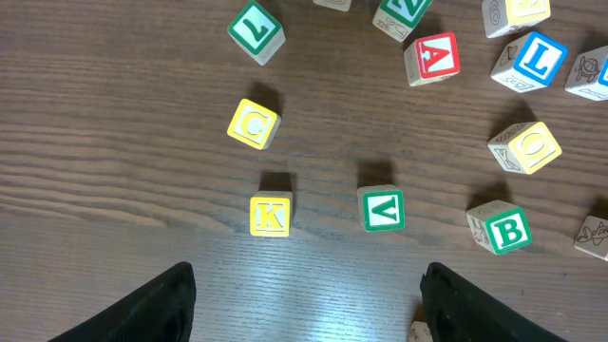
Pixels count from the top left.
You point straight at the block at (533, 57) after moving 0.164 m right and 0.049 m up.
The left-right offset of the yellow cube at (254, 124) with respect to the end effector is 0.038 m left.
The up/down move of the end effector in its own frame that lines it up with the yellow cube at (254, 124) is 0.002 m up.
